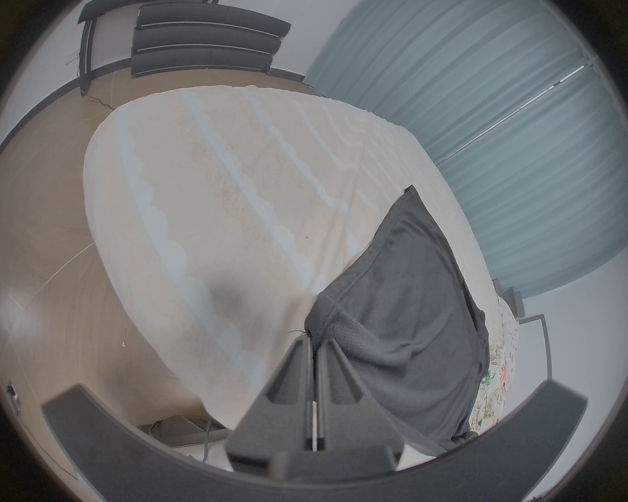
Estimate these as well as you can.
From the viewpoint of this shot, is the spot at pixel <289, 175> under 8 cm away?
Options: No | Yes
No
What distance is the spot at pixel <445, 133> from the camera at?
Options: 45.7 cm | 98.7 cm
98.7 cm
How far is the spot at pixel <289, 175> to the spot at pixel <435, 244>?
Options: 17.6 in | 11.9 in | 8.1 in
11.9 in
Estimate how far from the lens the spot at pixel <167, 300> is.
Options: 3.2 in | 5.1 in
3.2 in
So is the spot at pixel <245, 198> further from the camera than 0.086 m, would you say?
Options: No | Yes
Yes
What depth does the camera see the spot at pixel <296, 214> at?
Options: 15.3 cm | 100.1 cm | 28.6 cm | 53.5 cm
15.3 cm
